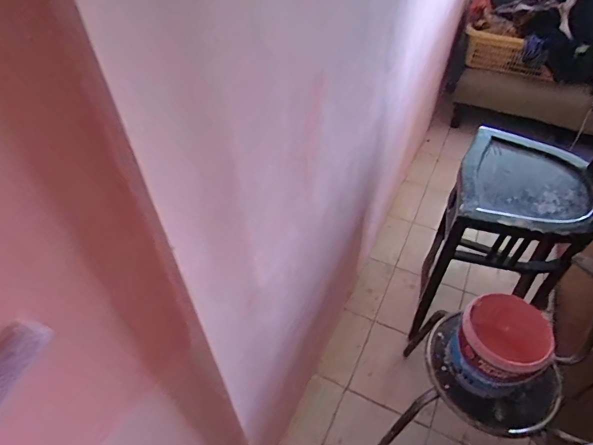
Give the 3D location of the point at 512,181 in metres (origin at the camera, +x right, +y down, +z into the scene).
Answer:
(0.640, -0.121, 1.171)

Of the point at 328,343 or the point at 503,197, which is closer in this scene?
the point at 503,197

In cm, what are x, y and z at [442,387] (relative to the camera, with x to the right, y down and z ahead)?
(37.3, 42.2, 101.0)

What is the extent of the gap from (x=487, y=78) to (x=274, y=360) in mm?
2198

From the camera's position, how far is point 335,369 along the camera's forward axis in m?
1.537

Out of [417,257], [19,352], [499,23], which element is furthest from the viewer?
[499,23]

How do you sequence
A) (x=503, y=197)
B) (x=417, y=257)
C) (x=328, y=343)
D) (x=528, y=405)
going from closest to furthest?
(x=528, y=405) < (x=503, y=197) < (x=328, y=343) < (x=417, y=257)

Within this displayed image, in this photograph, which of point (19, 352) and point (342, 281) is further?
point (342, 281)

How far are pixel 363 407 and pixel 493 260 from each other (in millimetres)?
715

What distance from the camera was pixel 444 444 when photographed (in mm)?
1382

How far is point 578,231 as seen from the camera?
3.441 feet

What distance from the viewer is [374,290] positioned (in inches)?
69.92

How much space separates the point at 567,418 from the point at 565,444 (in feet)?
0.434

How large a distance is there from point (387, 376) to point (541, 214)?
0.840 m

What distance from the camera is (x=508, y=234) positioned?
1071 mm

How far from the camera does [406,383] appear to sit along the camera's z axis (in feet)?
5.074

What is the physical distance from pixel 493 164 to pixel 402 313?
0.781m

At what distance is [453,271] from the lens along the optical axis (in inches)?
81.24

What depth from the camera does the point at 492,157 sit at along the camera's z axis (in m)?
1.257

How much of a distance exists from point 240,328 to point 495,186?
99.9 centimetres

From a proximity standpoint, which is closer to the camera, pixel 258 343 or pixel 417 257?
pixel 258 343

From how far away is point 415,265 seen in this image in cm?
188.7

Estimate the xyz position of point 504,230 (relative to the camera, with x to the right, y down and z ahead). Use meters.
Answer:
(0.555, 0.021, 1.057)
